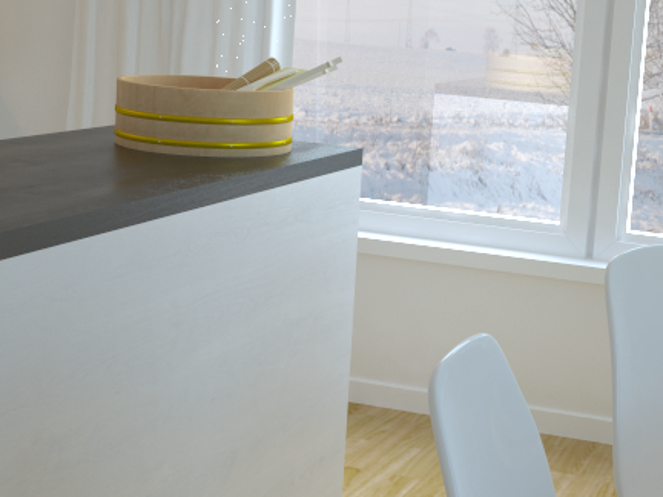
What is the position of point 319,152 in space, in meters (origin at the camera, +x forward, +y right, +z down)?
(3.00, -0.02, -0.21)

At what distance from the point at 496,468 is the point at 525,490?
0.08 meters

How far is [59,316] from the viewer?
2.10 meters

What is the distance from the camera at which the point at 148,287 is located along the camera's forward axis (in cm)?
233

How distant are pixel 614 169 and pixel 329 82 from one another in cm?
97

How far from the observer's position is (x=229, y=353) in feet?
8.66

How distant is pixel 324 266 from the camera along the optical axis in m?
3.01

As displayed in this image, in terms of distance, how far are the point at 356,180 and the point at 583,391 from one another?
133cm

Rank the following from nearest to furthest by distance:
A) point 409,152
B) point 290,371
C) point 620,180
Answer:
point 290,371 < point 620,180 < point 409,152

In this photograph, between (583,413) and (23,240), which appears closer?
(23,240)

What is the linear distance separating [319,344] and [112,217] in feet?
3.10

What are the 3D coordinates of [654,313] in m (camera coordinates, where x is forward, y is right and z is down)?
(2.38, 0.57, 0.12)

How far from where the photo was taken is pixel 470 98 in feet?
13.7

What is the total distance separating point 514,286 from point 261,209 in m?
1.60

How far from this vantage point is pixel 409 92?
4.25 meters

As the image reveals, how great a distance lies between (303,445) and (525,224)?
1396 mm

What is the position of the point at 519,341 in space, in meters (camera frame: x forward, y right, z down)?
(4.14, 0.57, 0.29)

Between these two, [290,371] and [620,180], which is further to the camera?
[620,180]

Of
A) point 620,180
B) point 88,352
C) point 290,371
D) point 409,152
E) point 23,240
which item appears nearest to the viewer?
point 23,240

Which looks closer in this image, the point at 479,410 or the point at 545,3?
the point at 479,410

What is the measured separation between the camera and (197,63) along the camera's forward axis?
4.30 metres

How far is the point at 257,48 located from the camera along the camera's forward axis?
4.28 m

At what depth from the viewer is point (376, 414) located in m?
4.27
